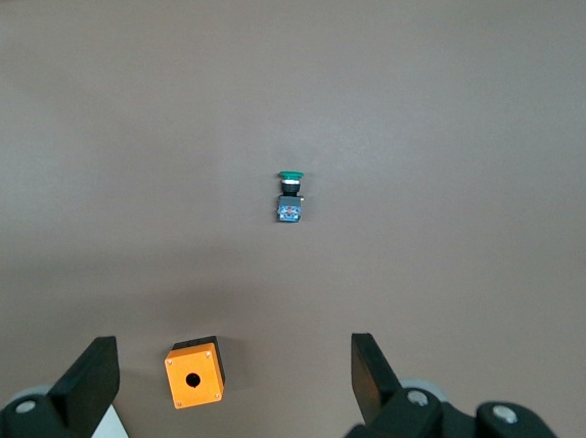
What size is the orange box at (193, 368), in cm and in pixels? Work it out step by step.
True span ≈ 9.5 cm
Edges: (188, 341), (201, 403)
Span in pixels = √((201 - 188)² + (403 - 341)²) = 63 px
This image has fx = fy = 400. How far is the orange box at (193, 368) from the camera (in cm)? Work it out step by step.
Depth = focal length × true span / span in pixels = 400 × 9.5 / 63 = 60.3 cm
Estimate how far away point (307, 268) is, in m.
0.65
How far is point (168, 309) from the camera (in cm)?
65.3
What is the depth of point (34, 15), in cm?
64.1
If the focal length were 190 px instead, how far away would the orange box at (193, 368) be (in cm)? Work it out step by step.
Depth = focal length × true span / span in pixels = 190 × 9.5 / 63 = 28.7 cm
